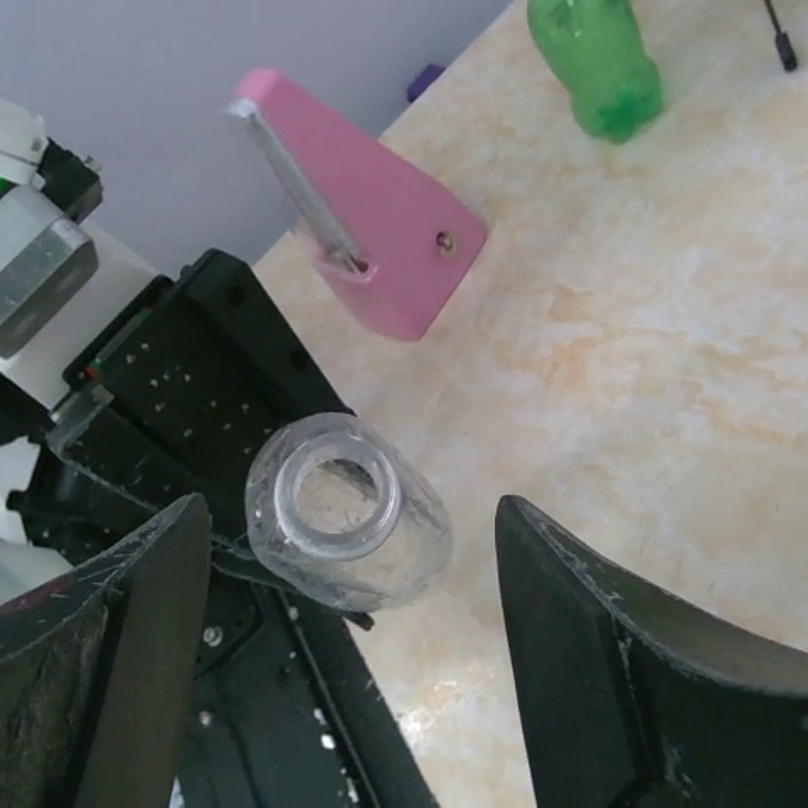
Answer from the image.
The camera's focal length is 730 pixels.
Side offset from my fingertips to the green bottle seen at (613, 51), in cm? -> I need to move sideways to line up with the green bottle seen at (613, 51), and the move is 15.8 cm right.
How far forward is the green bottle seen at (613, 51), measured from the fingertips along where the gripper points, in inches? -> For the fingertips to be even with the green bottle seen at (613, 51), the arm must advance 15.4 in.
